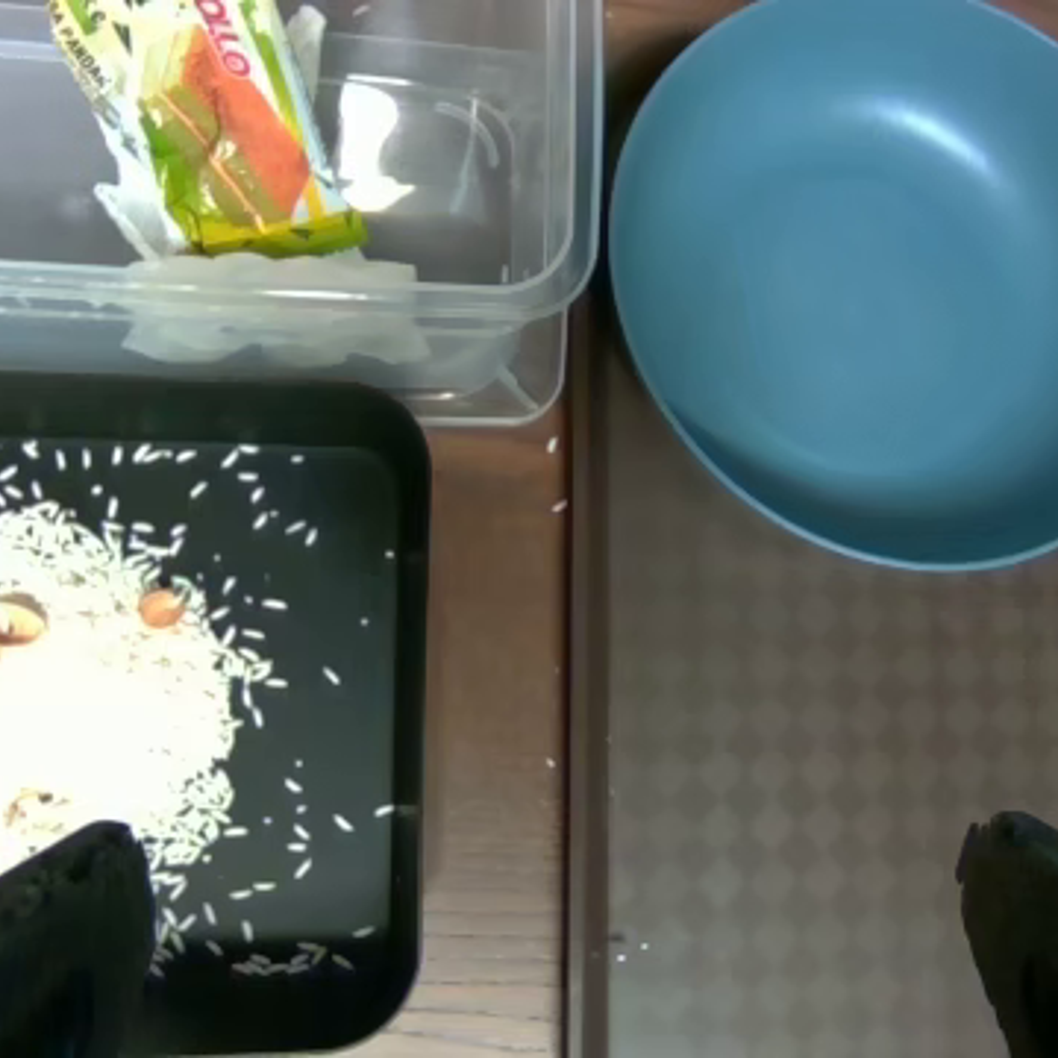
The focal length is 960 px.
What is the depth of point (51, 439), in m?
0.307
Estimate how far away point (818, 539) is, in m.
0.286
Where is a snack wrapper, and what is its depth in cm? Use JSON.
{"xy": [186, 74], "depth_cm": 25.3}
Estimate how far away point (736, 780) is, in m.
0.318
